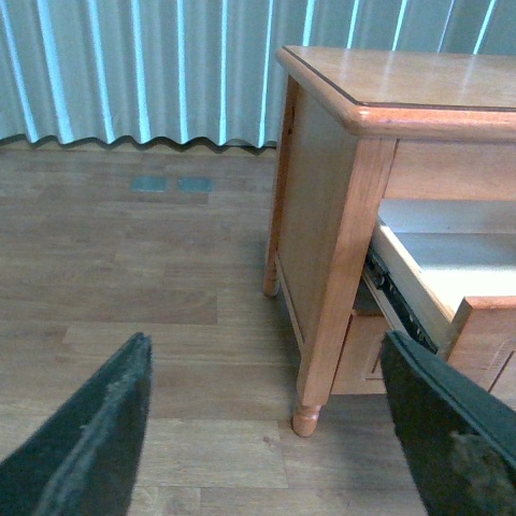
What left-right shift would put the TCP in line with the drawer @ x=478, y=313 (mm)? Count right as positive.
+168
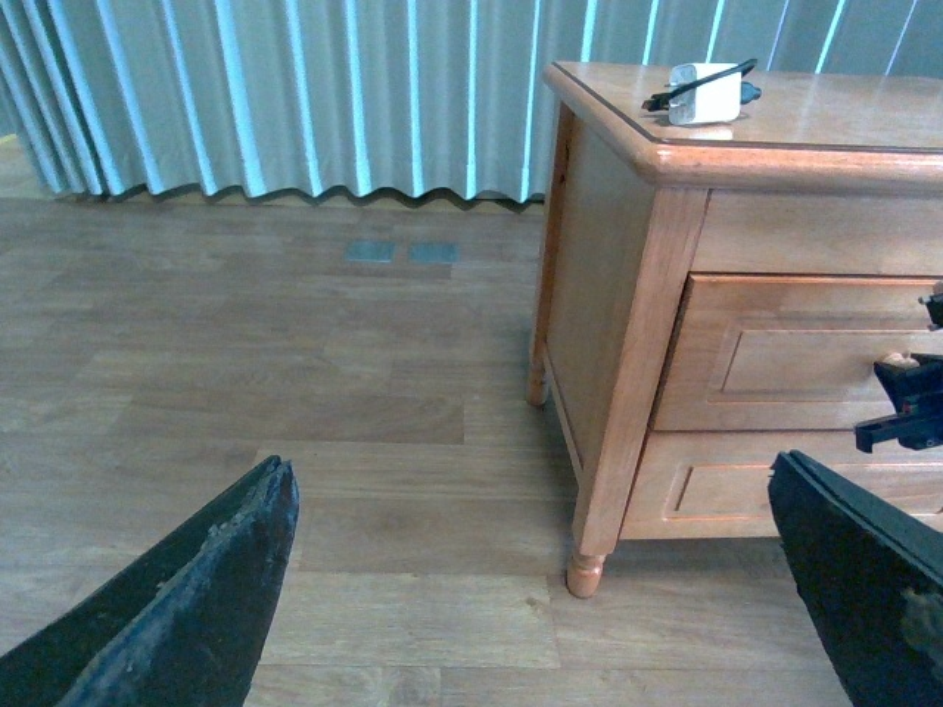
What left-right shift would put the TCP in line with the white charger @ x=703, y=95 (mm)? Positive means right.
+146
